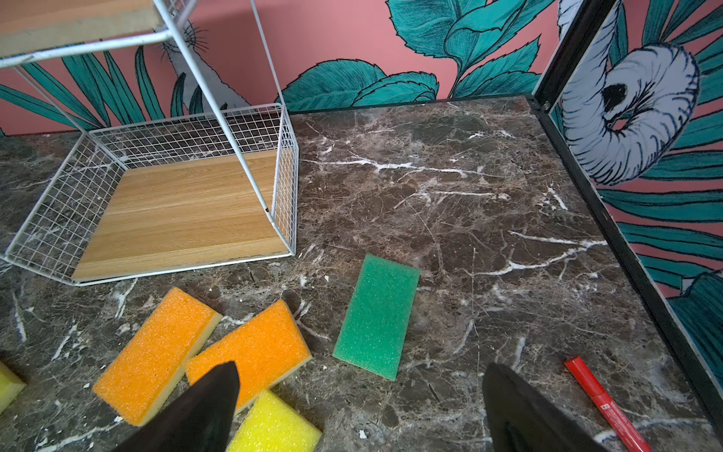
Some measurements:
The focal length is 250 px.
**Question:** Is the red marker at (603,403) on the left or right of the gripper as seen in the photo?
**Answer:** right

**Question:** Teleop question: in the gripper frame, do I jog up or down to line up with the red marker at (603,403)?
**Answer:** down

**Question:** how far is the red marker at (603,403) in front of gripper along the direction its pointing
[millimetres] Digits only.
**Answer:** 79

